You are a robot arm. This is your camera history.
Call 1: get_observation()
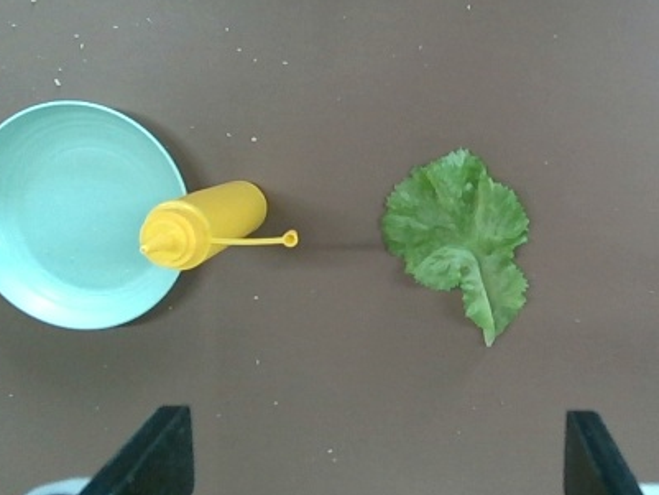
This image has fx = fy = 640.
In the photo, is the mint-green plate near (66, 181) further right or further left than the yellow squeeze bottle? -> left
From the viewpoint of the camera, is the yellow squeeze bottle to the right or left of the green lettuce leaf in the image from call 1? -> left
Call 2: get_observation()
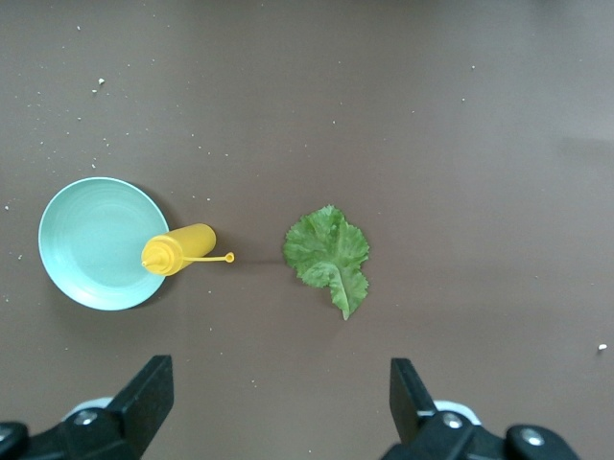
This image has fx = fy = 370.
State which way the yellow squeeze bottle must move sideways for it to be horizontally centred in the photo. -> right
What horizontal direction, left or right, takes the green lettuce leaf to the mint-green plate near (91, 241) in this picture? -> left
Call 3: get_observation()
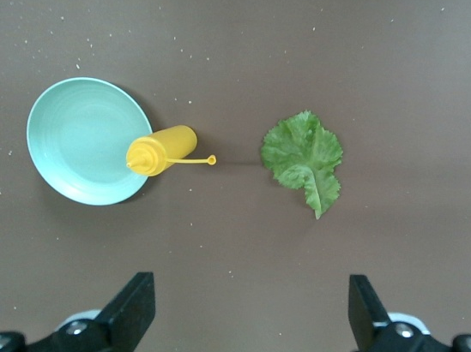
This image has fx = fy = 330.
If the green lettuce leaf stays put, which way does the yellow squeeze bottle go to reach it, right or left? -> right
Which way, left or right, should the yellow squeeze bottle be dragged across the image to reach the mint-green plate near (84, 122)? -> left
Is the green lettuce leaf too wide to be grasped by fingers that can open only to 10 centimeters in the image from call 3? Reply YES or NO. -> YES
